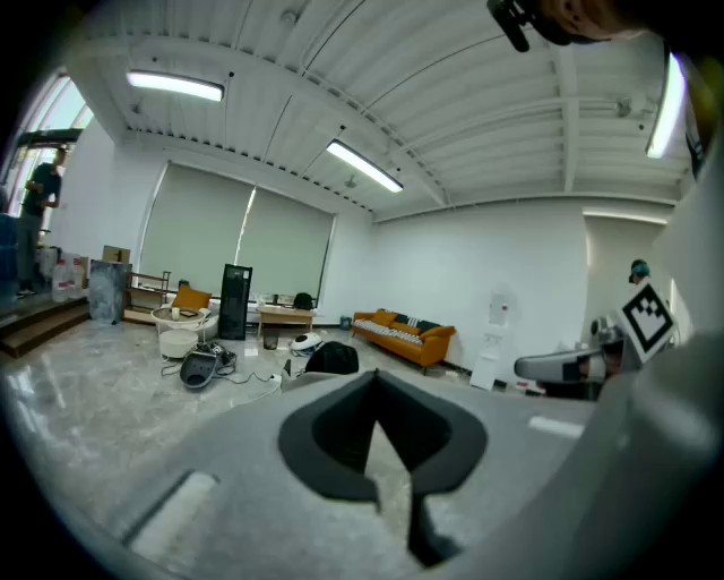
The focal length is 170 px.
Q: Find the distance between the surface at (253, 146) and the camera. (Unit: m) No need to be exact.
A: About 1.9 m.
Q: Would you say the surface at (476, 335) or the surface at (252, 312) is farther from the camera?
A: The surface at (252, 312).
Q: Range to the surface at (300, 163), in m? No need to be exact.
A: About 2.3 m.
Q: Camera-to-surface at (337, 209) range, in m? No need to be exact.
A: About 3.4 m.
